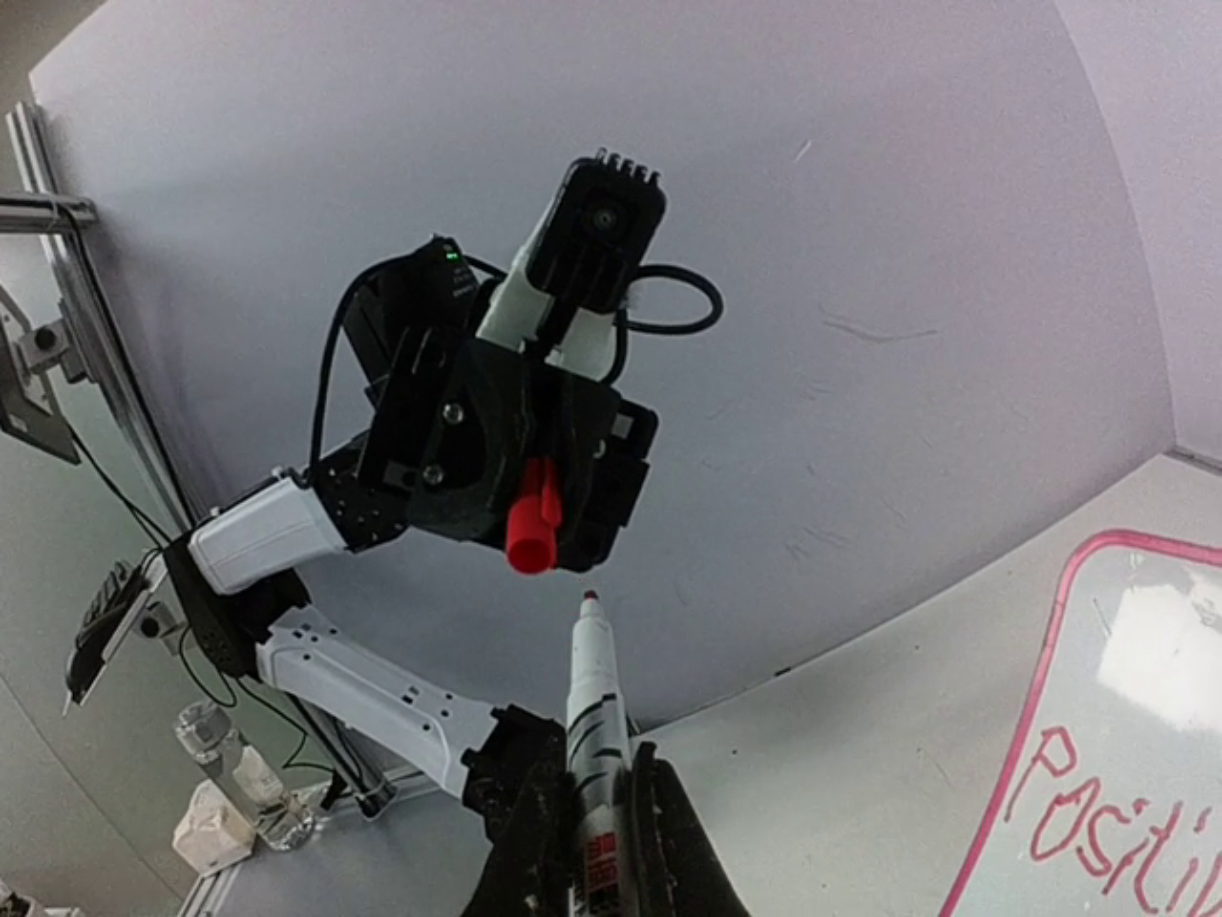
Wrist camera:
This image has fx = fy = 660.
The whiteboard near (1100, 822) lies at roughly sixteen centimetres from the camera.
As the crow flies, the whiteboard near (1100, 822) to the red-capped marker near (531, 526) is twenty-two centimetres.
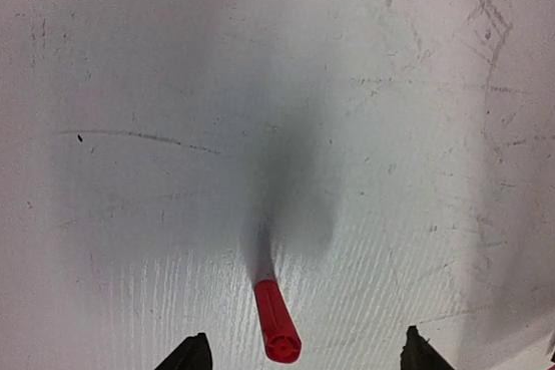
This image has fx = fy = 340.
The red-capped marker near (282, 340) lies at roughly eleven centimetres from the camera.
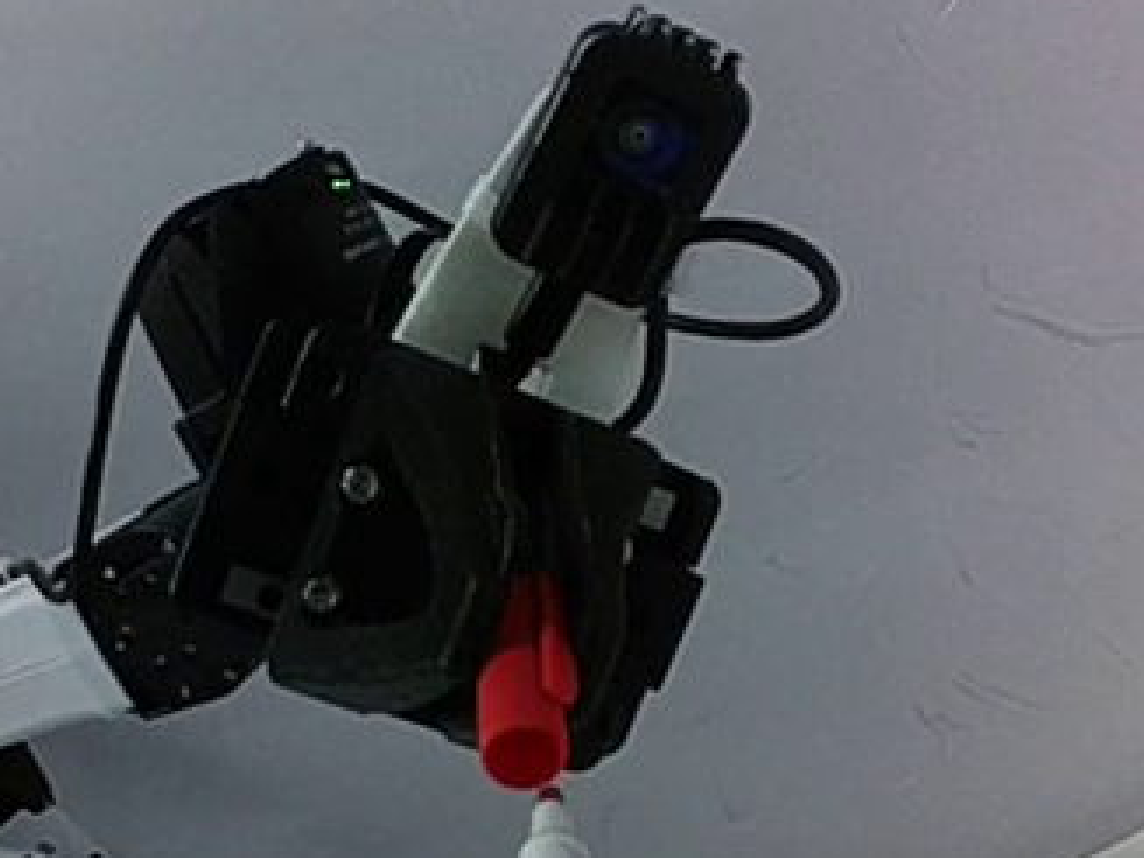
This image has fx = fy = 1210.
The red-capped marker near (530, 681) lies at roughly sixteen centimetres from the camera.
